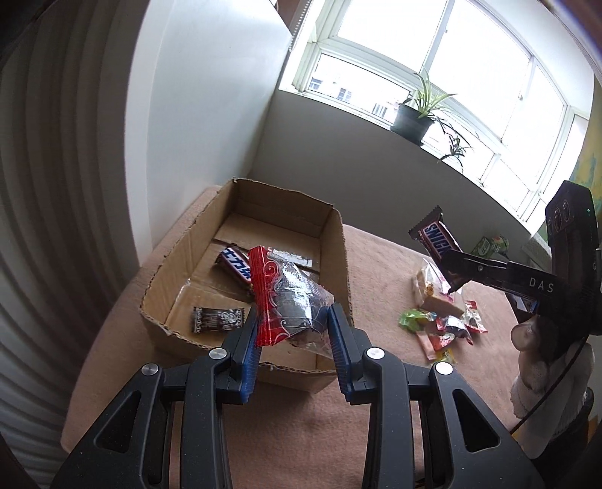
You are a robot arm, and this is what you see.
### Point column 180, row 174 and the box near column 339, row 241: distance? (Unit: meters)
0.242 meters.

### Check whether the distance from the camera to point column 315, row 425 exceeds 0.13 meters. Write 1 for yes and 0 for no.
1

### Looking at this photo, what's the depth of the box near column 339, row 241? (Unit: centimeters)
29.6 centimeters.

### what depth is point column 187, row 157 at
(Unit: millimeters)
290 millimeters.

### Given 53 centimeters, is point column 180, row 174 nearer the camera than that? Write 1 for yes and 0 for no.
1

